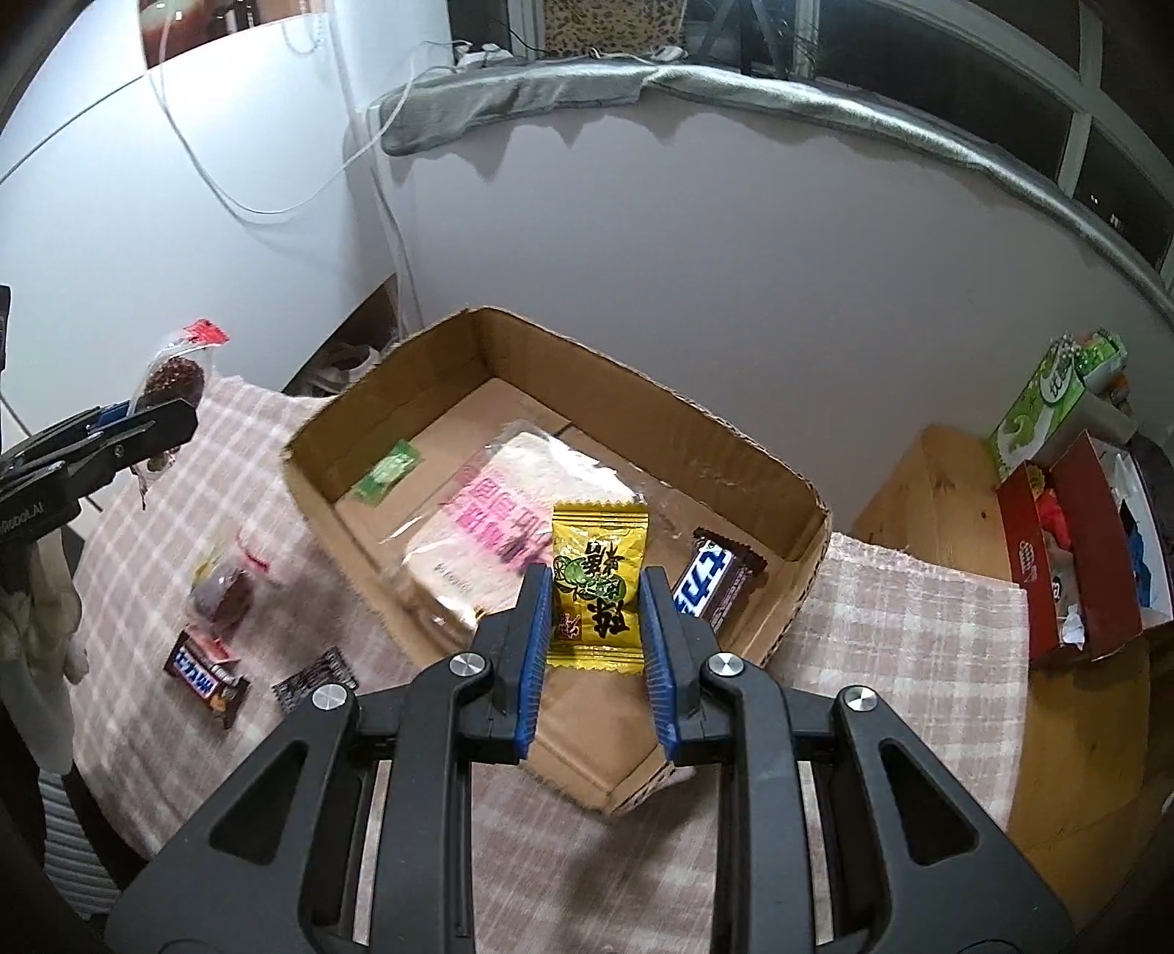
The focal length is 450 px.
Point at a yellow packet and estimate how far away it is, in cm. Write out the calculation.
Position in the image: (601, 538)
Edges: (595, 669), (600, 502)
Span in pixels = sqrt((600 - 595)^2 + (669 - 502)^2) = 167 px
True span ≈ 4.7 cm
Distance = focal length * true span / span in pixels = 450 * 4.7 / 167 = 12.7 cm
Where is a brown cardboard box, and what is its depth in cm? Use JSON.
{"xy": [486, 369], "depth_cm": 32.3}
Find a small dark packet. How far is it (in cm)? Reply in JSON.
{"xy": [328, 667], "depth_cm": 20.3}
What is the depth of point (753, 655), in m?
0.163
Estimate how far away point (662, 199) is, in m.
0.501
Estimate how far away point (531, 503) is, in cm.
22.1
